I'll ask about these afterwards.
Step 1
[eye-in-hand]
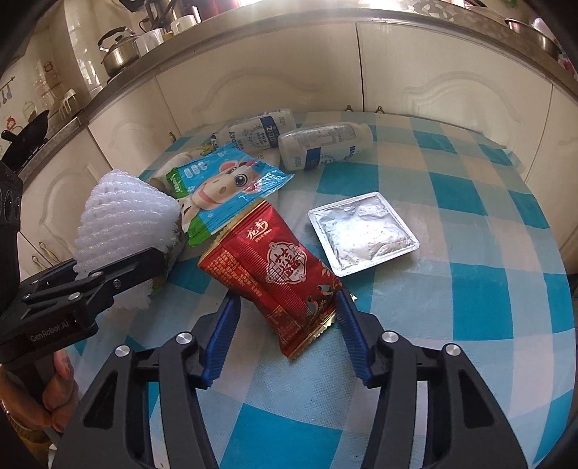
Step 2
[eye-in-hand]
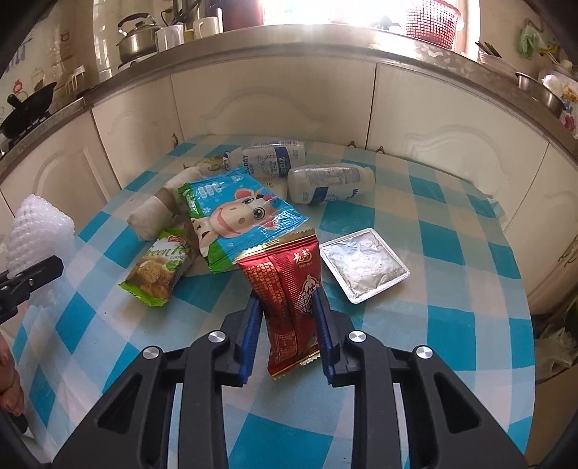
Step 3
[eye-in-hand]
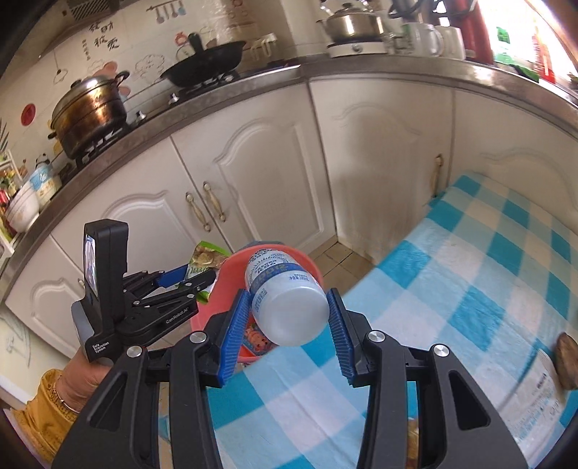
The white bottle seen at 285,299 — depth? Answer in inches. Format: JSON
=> {"value_in": 4.0}
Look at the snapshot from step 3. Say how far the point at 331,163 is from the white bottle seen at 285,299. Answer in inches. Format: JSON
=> {"value_in": 26.5}
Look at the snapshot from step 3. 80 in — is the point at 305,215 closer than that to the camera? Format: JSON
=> {"value": true}
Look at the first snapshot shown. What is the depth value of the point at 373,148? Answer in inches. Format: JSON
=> {"value_in": 9.2}
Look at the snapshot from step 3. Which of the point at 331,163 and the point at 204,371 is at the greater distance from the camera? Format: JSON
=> {"value": "point at 331,163"}
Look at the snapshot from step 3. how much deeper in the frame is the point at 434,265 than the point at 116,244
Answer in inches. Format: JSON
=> {"value_in": 3.0}
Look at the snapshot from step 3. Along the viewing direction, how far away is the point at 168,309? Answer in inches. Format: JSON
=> {"value_in": 6.6}
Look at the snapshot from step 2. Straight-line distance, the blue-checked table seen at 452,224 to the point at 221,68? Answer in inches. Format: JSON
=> {"value_in": 17.7}
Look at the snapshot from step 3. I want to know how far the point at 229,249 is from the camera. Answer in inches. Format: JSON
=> {"value_in": 26.5}
